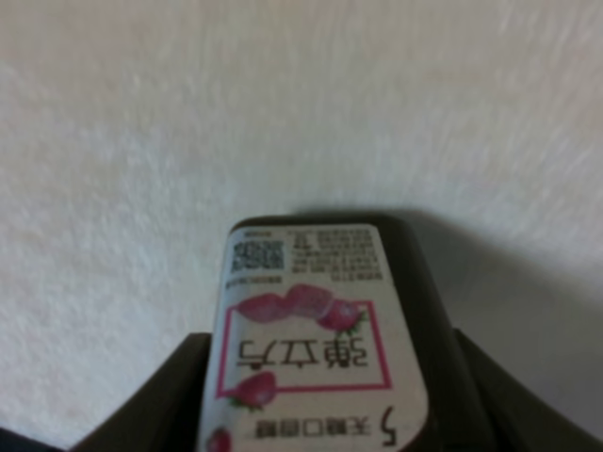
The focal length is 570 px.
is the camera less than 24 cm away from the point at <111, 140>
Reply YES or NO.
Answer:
YES
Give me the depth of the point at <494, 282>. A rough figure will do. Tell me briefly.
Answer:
I'd estimate 14 cm.
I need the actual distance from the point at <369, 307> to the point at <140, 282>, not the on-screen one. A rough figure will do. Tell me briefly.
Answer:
Estimated: 8 cm.
